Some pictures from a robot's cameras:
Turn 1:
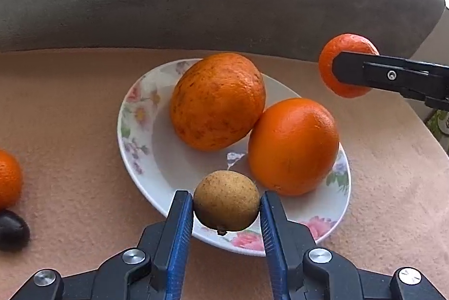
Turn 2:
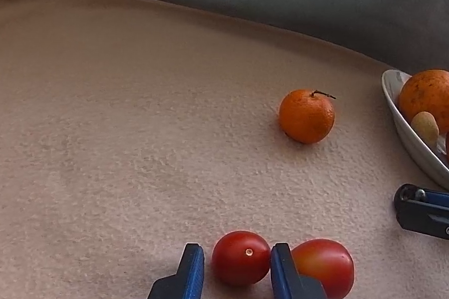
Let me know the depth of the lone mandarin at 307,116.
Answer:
7 inches.
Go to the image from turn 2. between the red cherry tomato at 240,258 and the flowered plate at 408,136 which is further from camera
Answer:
The flowered plate.
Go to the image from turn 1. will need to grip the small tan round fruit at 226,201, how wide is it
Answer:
1 inch.
